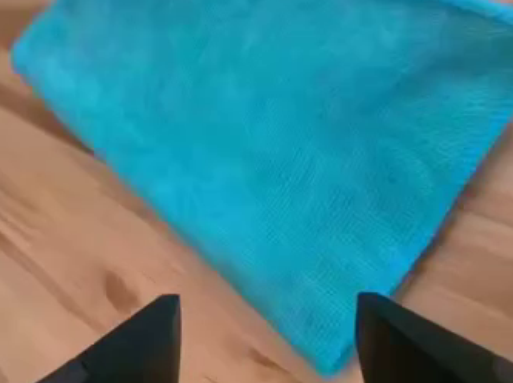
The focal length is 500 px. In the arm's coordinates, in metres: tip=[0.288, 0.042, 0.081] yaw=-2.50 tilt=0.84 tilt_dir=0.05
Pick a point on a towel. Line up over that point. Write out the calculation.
Towel: pixel (290, 86)
Spot straight below the gripper: (435, 295)
Error right in the picture ≈ -0.059 m
Error up in the picture ≈ 0.089 m
Picture right, in the arm's axes = (cos(yaw), sin(yaw)) = (cos(-2.50), sin(-2.50)) = (-0.801, -0.598)
Picture up, in the arm's axes = (-sin(yaw), cos(yaw)) = (0.598, -0.801)
Move = error right × picture right + error up × picture up = -0.059 × (-0.801, -0.598) + 0.089 × (0.598, -0.801) = (0.100, -0.036) m
Goal = tip + move = (0.288, 0.042) + (0.100, -0.036) = (0.388, 0.006) m
Length of the move = √(0.100² + (-0.036)²) = 0.106 m
Lined up to begin with (within 0.02 m)? 0.106 ≥ 0.02, so no
